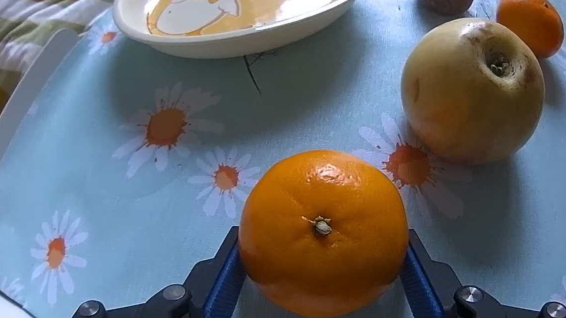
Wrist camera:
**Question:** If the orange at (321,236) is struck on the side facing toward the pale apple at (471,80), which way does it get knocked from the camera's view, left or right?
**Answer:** left

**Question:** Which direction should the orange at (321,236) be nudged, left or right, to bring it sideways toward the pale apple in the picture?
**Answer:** right

